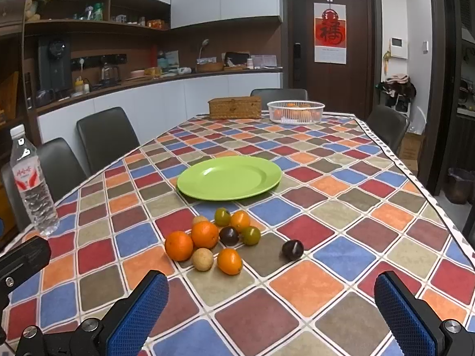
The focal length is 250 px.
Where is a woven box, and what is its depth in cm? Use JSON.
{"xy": [223, 107], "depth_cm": 114.4}
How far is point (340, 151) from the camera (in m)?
0.713
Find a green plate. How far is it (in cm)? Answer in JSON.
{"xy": [226, 178], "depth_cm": 53.7}
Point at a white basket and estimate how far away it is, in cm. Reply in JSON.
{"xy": [284, 112], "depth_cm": 99.5}
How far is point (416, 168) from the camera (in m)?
1.996
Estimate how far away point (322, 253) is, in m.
0.333
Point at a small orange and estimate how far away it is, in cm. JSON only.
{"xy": [178, 244], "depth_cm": 30.6}
